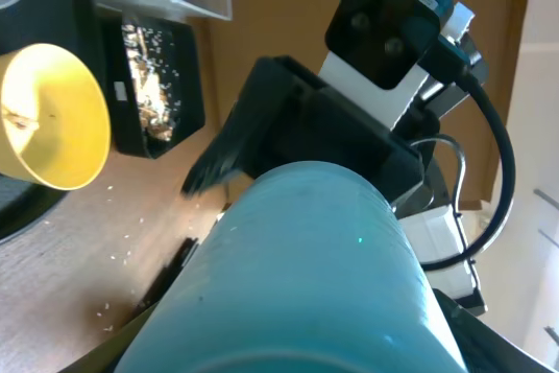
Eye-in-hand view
How far does the bowl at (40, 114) lie from the point of view of this shot? Measure in millimeters.
315 millimeters
Is the tool tip left of the bowl? (Y/N)
N
